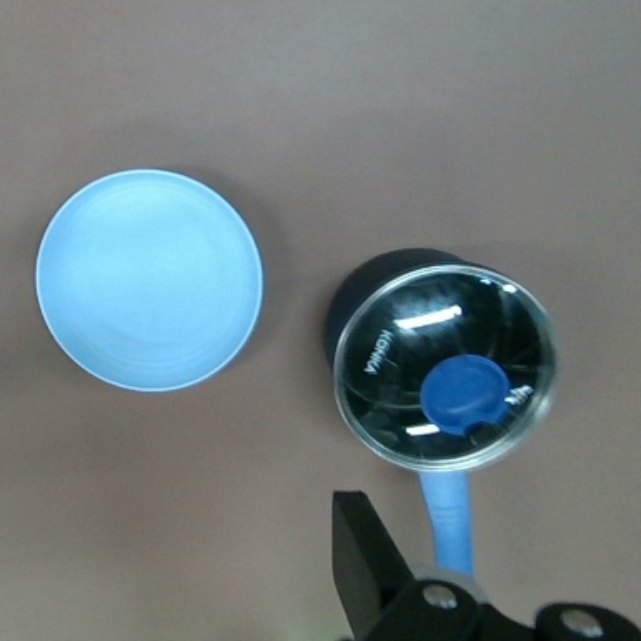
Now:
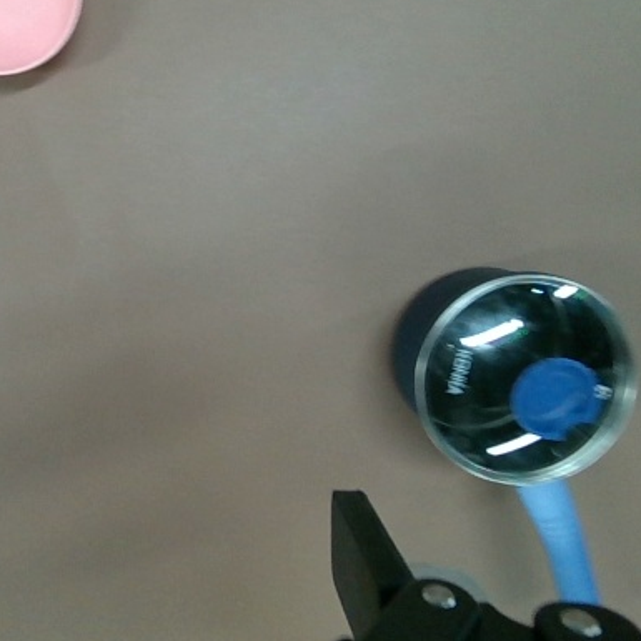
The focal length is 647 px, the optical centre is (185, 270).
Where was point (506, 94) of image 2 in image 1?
[493, 72]
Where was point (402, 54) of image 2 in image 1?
[390, 10]
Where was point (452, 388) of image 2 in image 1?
[369, 367]
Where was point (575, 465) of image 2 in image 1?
[477, 461]
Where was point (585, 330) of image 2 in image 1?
[522, 329]
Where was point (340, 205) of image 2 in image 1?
[298, 162]
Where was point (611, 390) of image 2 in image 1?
[531, 393]
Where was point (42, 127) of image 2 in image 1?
[1, 30]
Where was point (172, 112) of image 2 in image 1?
[138, 35]
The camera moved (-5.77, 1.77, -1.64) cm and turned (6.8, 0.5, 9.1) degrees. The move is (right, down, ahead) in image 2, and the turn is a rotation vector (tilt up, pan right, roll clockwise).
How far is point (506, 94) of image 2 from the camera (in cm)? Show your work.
In image 1: (493, 72)
Lens distortion: small
Corrected for the turn = (493, 72) rotated by (-6.8, -0.5, -9.1) degrees = (448, 110)
Shift in x = 448 - 506 = -58 px
Pixels from centre = 448 - 185 = 263 px
Depth = (focal length * move right - pixels from centre * move ahead) / shift = (647 * (-5.77) - 263 * (-1.64)) / (-58) = (-3733.19 - (-431.32)) / (-58) = -3301.87 / (-58) = 56.9 cm
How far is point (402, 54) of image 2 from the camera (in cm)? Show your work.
In image 1: (390, 10)
Lens distortion: small
Corrected for the turn = (390, 10) rotated by (-6.8, -0.5, -9.1) degrees = (340, 69)
Shift in x = 340 - 402 = -62 px
Pixels from centre = 340 - 185 = 155 px
Depth = (focal length * move right - pixels from centre * move ahead) / shift = (647 * (-5.77) - 155 * (-1.64)) / (-62) = (-3733.19 - (-254.2)) / (-62) = -3478.99 / (-62) = 56.1 cm
